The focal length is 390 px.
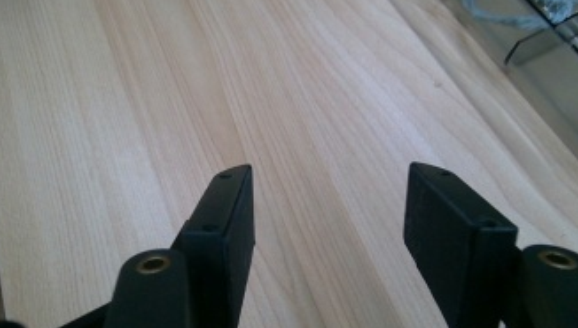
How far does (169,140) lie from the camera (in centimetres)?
19.8

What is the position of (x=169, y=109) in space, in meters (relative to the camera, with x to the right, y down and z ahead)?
(-0.063, -0.029, 0.206)

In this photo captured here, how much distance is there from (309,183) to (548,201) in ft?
0.36

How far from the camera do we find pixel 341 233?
173 millimetres

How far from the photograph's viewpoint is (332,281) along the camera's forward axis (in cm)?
16.5

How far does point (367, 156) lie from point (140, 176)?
11.2 cm

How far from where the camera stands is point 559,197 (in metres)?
0.17

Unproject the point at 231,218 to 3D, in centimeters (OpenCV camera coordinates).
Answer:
(-1.1, 1.1, 7.7)

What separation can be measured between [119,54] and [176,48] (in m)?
0.03

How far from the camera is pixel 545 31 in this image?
20.5cm

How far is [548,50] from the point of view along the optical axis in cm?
20.1

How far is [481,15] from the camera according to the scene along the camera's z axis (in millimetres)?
213

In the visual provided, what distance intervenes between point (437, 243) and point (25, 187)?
19.9cm

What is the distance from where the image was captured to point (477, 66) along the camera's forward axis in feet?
0.66

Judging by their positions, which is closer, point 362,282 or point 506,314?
point 506,314

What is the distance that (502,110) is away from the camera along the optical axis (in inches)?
7.48

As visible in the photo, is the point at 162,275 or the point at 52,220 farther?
the point at 52,220

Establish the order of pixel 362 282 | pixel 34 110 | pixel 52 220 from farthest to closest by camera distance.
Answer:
pixel 34 110, pixel 52 220, pixel 362 282

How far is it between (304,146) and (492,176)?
0.09 m

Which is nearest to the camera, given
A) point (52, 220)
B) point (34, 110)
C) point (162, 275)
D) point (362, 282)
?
point (162, 275)

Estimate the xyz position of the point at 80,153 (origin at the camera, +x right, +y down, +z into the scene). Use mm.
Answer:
(-107, -5, 200)
